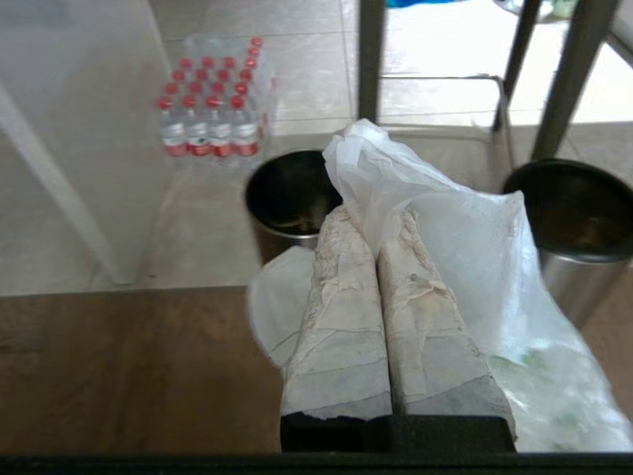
Query: How far is the surface at 120,197 from me, looking through this camera, in m? Digits only.
Result: 0.9
Query: Check: the surface at 176,192 nearer than 0.62 m to camera? Write 1 for yes and 0 for no.
Result: 0
Query: Find the distance between the surface at 301,28 and the camera. (Unit: m) Digits only.
Result: 1.8
Query: The surface at 452,88 and the surface at 301,28: distance, in m? Digits only.
Result: 0.7
